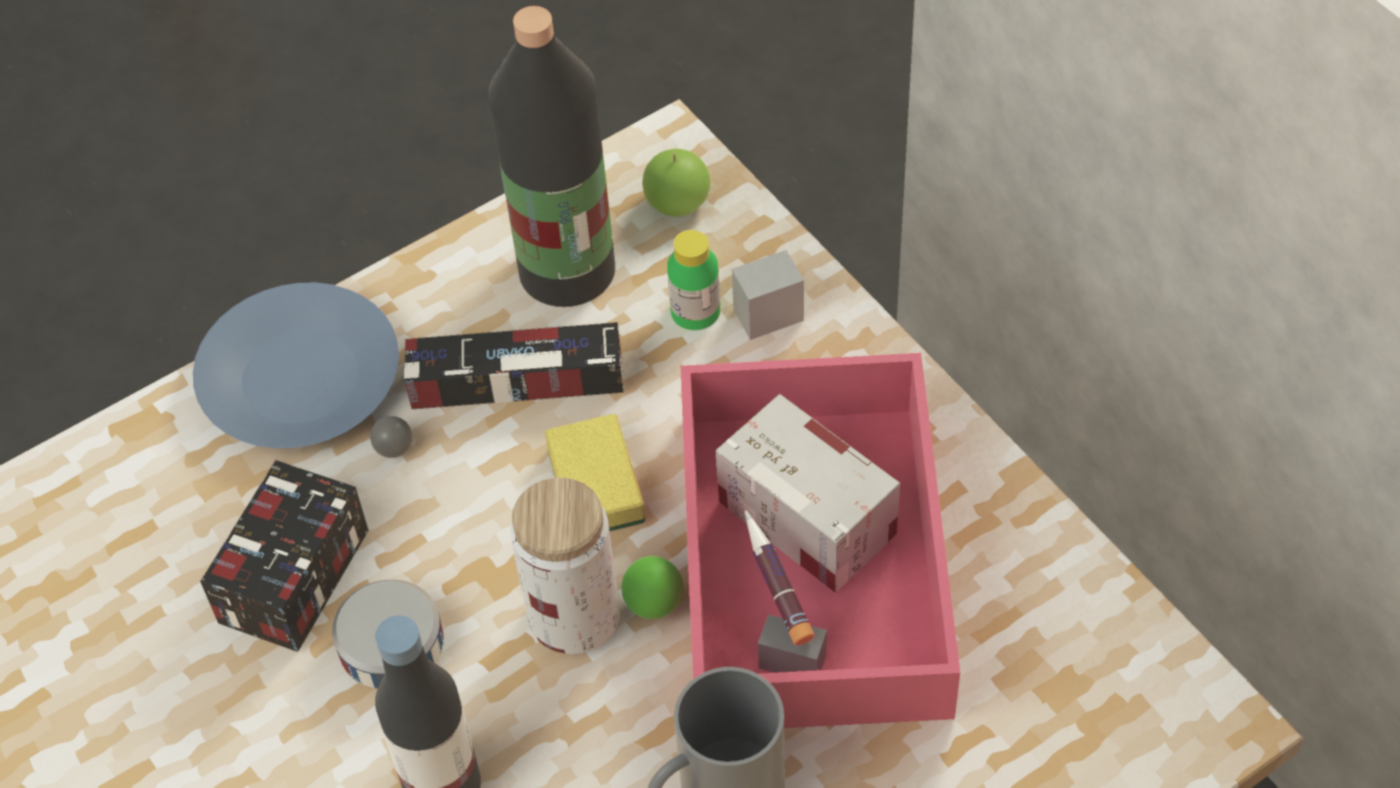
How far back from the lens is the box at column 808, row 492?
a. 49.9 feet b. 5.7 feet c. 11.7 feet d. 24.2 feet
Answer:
b
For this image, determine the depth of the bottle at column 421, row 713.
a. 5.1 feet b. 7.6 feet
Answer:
a
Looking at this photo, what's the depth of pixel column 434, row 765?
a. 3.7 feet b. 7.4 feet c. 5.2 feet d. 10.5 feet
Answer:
c
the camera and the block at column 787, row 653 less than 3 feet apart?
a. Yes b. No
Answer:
b
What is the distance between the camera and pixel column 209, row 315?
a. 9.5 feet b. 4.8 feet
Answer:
a
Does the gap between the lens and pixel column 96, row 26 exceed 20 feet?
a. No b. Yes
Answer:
a
